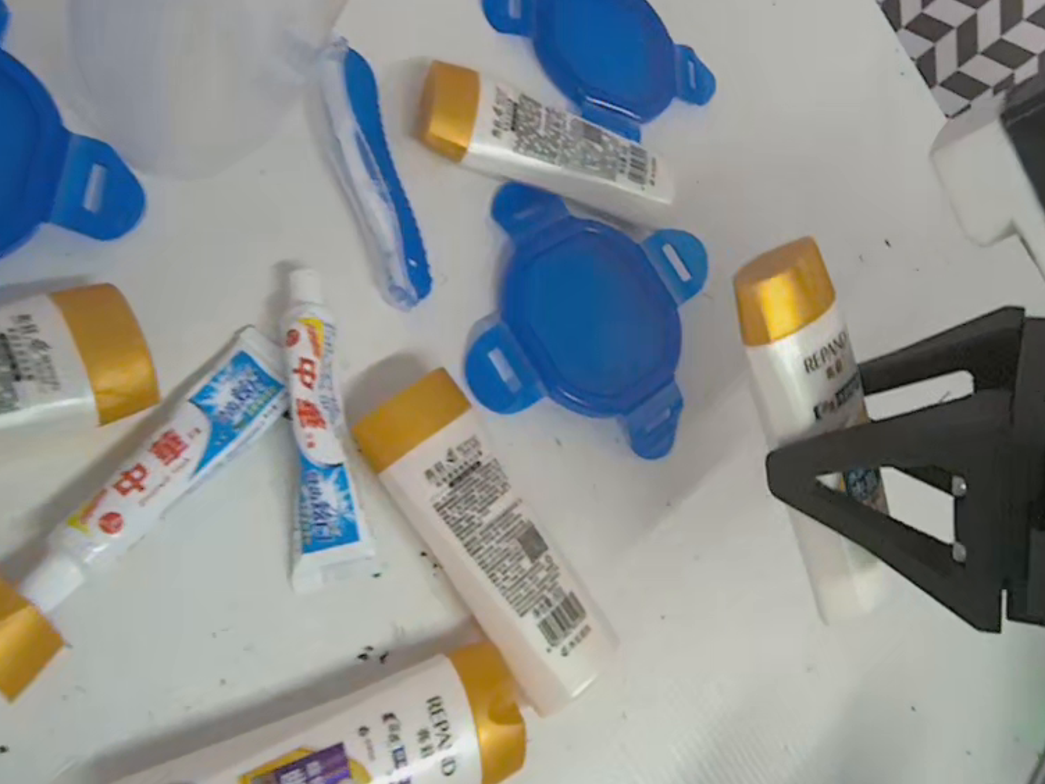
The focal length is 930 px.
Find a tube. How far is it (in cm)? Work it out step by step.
Pixel: (424, 451)
Edges: (394, 397), (588, 685)
Apparent size = sqrt((588 - 394)^2 + (685 - 397)^2) = 347 px
Physical size: about 11.9 cm
Depth = focal length * physical size / apparent size = 930 * 11.9 / 347 = 31.9 cm
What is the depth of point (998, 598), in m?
0.261
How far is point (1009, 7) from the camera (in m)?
0.665
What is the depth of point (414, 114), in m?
0.410
